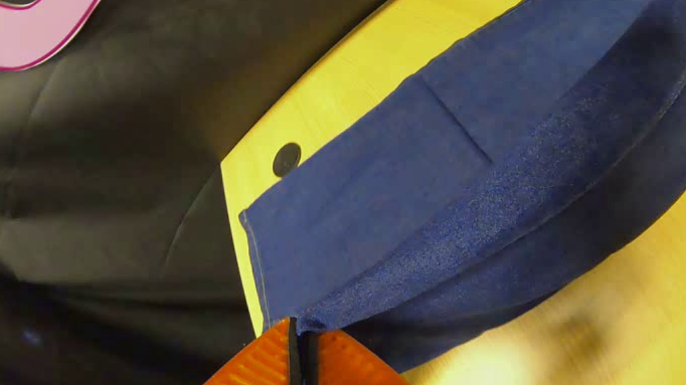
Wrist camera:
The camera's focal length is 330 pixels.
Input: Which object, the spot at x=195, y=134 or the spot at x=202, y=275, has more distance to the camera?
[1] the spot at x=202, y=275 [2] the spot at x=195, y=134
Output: [1]
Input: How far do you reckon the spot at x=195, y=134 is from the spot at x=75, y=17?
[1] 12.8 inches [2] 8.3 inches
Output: [1]
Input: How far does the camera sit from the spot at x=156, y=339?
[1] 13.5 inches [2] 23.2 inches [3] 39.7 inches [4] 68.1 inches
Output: [2]
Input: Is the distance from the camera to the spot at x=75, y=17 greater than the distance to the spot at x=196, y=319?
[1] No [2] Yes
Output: [1]
